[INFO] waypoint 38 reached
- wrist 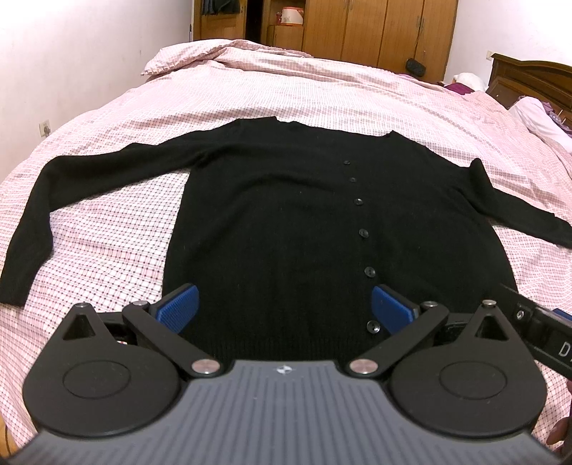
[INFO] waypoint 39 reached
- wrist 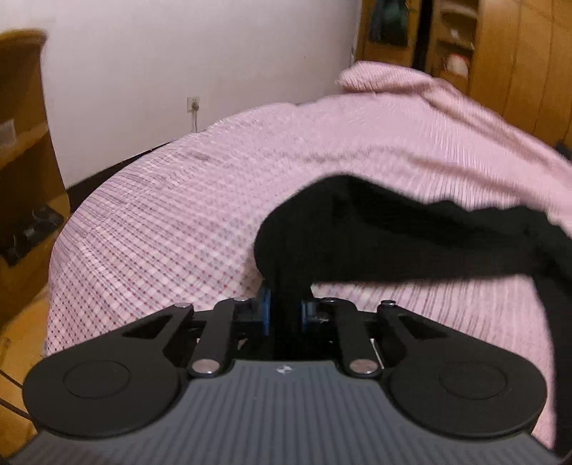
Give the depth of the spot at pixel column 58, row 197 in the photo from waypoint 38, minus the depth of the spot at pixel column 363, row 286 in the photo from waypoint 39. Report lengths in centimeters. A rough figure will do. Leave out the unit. 12
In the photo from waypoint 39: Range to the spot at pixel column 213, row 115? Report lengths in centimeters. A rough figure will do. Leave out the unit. 151
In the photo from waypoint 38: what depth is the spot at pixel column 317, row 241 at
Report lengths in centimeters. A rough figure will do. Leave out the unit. 28
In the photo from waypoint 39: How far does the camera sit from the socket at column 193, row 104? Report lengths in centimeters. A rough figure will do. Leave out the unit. 135
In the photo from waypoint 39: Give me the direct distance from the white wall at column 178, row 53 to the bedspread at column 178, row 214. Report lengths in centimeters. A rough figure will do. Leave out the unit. 130
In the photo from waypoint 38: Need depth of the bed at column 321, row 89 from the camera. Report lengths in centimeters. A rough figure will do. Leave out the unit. 80
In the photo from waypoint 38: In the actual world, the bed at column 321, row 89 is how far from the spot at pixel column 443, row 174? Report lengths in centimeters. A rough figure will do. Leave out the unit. 54
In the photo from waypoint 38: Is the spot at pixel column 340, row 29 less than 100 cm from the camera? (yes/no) No.
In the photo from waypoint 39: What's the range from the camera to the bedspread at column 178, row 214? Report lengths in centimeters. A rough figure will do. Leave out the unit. 21
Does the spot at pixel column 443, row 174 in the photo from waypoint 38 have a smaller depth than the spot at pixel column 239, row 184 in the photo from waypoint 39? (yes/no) No.
